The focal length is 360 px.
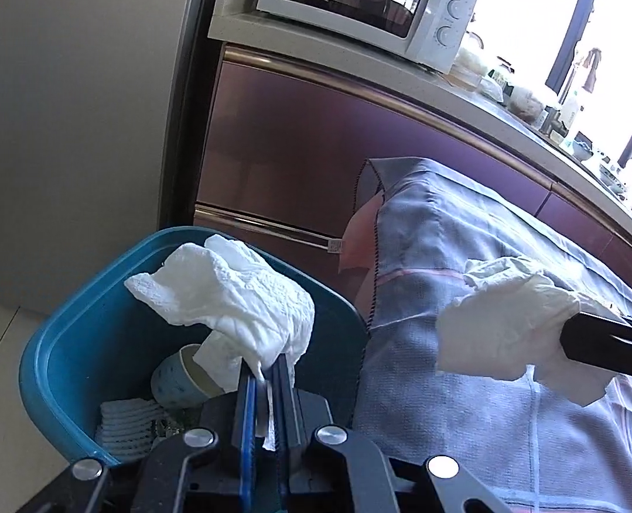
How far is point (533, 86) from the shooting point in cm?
100.1

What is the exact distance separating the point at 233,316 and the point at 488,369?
9.3 cm

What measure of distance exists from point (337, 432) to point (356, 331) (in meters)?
0.184

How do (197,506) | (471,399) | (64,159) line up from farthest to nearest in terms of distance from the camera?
(64,159)
(471,399)
(197,506)

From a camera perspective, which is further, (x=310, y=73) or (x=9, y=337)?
(x=9, y=337)

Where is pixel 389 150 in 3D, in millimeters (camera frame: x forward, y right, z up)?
(626, 137, 191)

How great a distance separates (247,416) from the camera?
8.6 centimetres

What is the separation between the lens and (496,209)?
0.401 metres

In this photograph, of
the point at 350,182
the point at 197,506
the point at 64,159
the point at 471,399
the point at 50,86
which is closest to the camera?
the point at 197,506

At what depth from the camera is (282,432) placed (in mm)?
81

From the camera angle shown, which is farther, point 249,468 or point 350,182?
point 350,182

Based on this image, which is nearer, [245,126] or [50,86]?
[50,86]

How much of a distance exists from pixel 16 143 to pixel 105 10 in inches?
12.06

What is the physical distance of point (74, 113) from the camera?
0.449 metres

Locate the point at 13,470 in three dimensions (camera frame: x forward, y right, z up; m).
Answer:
(0.476, -0.654, -0.478)

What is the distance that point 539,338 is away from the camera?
0.113m

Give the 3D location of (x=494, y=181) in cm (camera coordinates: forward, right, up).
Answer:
(66.4, 36.9, 15.5)

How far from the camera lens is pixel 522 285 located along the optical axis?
4.71 inches

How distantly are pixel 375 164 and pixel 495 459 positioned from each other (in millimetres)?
413

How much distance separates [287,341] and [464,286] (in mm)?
168

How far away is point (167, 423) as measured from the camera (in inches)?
11.64

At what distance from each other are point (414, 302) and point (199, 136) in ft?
1.755

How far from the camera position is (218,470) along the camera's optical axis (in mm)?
68
